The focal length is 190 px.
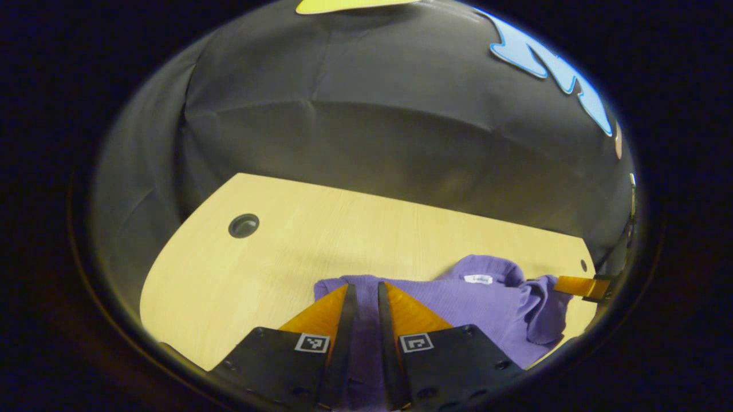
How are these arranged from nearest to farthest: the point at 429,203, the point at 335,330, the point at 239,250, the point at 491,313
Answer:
the point at 335,330
the point at 491,313
the point at 239,250
the point at 429,203

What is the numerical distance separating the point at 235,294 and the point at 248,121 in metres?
0.39

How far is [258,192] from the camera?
334mm

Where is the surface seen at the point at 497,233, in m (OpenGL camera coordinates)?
(0.274, -0.053, -0.311)

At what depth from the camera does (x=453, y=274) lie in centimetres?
21.8

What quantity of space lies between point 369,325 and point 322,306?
38 millimetres

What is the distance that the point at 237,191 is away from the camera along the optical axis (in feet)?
1.07

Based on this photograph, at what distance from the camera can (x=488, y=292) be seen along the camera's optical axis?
171 mm

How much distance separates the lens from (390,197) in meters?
0.37

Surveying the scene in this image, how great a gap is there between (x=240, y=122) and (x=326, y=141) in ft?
0.77

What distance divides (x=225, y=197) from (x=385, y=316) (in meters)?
0.39

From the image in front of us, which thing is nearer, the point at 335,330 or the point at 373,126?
the point at 335,330

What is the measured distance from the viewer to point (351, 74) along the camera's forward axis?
0.713ft

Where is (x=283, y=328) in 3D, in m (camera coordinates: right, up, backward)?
(-0.044, -0.070, -0.069)

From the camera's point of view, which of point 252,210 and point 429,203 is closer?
point 252,210

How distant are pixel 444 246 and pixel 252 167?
48.4 cm

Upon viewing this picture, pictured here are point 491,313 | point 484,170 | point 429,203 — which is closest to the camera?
point 491,313

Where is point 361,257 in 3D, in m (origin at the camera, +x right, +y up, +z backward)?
(-0.008, -0.074, -0.246)

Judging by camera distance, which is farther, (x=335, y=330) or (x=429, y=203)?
(x=429, y=203)

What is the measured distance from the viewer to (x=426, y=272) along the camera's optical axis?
235 millimetres

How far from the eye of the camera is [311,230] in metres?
0.28

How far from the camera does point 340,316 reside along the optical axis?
9.0 cm

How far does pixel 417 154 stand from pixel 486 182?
0.15 metres
